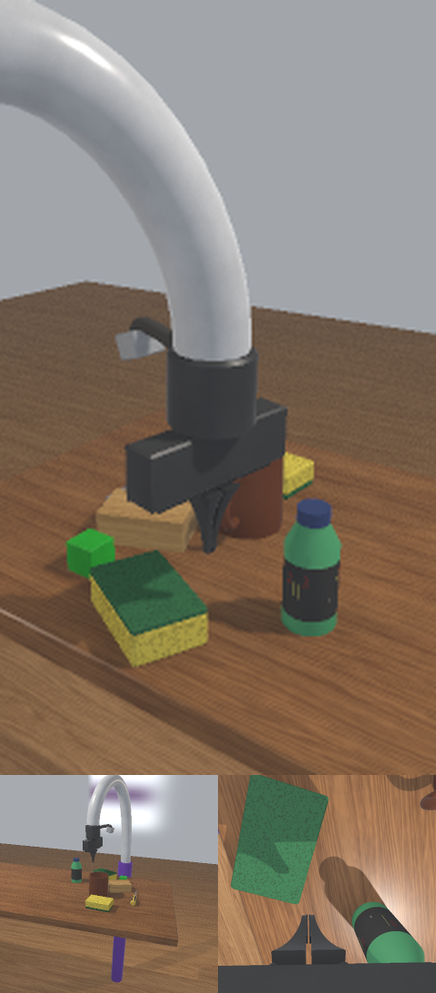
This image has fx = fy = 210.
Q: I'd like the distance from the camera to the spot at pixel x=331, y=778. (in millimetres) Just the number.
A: 216
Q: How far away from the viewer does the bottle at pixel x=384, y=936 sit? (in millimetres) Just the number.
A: 195
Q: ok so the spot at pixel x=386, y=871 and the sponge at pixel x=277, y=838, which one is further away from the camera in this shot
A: spot at pixel x=386, y=871
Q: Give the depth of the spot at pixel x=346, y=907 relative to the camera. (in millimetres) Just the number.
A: 263
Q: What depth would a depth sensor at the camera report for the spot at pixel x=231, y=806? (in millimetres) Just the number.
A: 214
